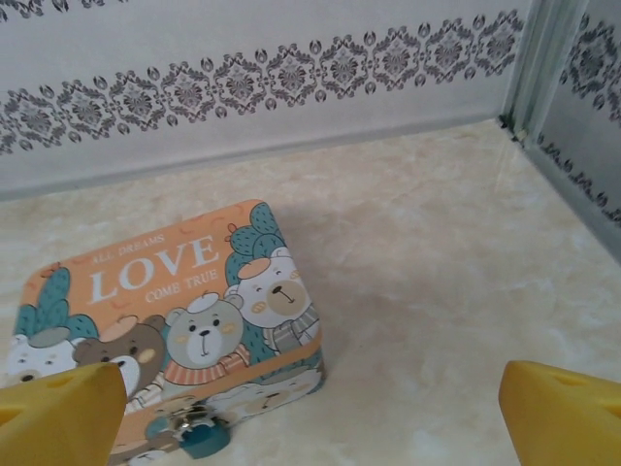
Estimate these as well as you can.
Operator: right of the claw: the box seen at [201, 311]? True or false?
Robot: false
Operator: 4.3 centimeters forward along the gripper axis — would that still leave it short of the padlock seen at [201, 434]? True or false?
Robot: true
Operator: If the gripper moves 20 centimeters in the direction it points, is it still short of the box seen at [201, 311], or not? True or false?
Robot: false
Operator: In the wrist cam, what up/down offset separates the end effector's pointing axis from the padlock seen at [201, 434] (centimetres)?
Robot: down: 12.9 centimeters
Operator: Align with the padlock seen at [201, 434]: left or right?
Robot: left
